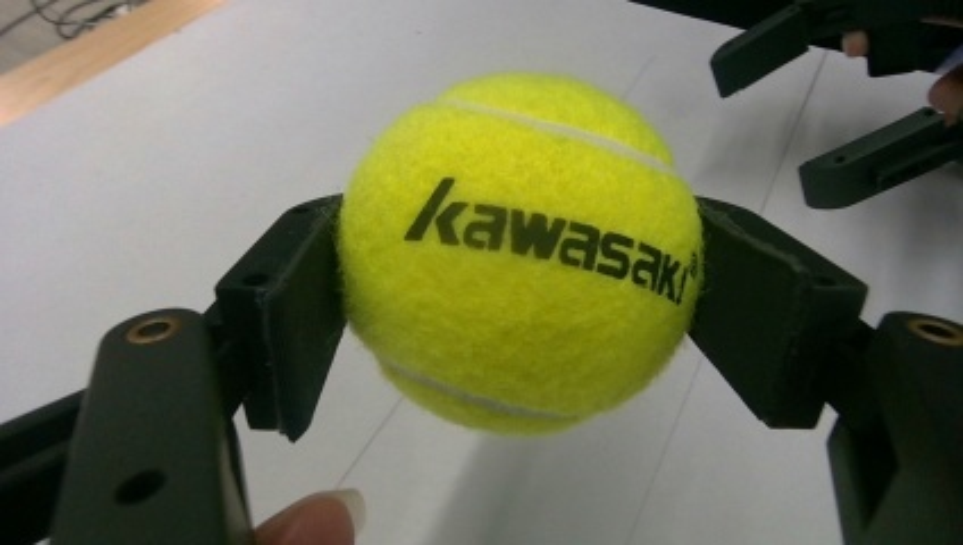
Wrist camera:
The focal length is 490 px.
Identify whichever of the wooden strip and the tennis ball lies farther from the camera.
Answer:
the wooden strip
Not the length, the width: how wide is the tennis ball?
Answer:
0.052 m
